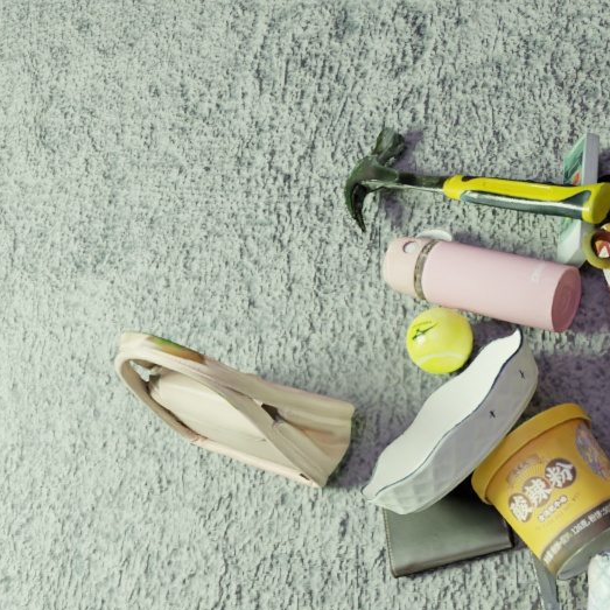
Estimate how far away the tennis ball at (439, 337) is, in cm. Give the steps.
Edge pixels: (405, 340), (474, 340)
Real size across the view ~ 6.7 cm
Size in pixels = 474 - 405 = 69 px
Focal length ~ 1070 px
Depth = focal length * real size / size in pixels = 1070 * 6.7 / 69 = 103.9 cm
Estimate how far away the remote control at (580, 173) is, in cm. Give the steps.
Edge pixels: (586, 133), (576, 266)
Real size across the view ~ 13.1 cm
Size in pixels = sqrt((586 - 576)**2 + (266 - 133)**2) = 133 px
Depth = focal length * real size / size in pixels = 1070 * 13.1 / 133 = 105.4 cm
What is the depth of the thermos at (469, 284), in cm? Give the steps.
Edge pixels: (382, 259), (580, 302)
Real size across the view ~ 20.1 cm
Size in pixels = sqrt((580 - 382)**2 + (302 - 259)**2) = 203 px
Depth = focal length * real size / size in pixels = 1070 * 20.1 / 203 = 105.9 cm
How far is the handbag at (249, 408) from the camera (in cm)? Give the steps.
Edge pixels: (115, 369), (348, 450)
Real size across the view ~ 23.5 cm
Size in pixels = sqrt((348 - 115)**2 + (450 - 369)**2) = 247 px
Depth = focal length * real size / size in pixels = 1070 * 23.5 / 247 = 101.8 cm
